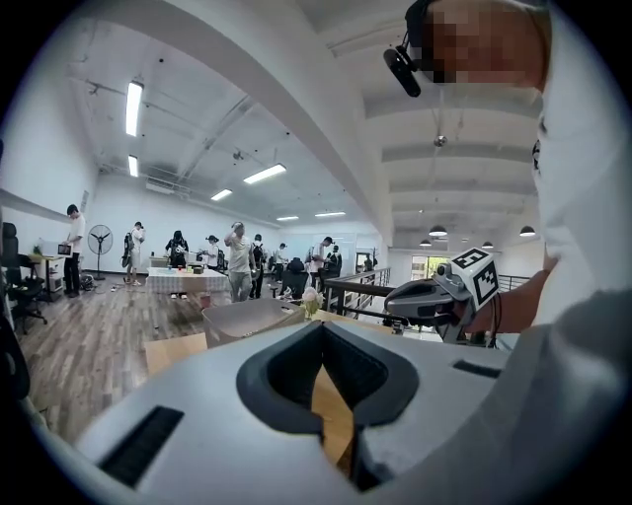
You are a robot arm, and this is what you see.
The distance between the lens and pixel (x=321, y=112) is 3 ft.
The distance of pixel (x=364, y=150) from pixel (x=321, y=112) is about 4 ft.
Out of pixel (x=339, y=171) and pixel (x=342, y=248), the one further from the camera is pixel (x=342, y=248).
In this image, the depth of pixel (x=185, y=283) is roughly 5 ft.
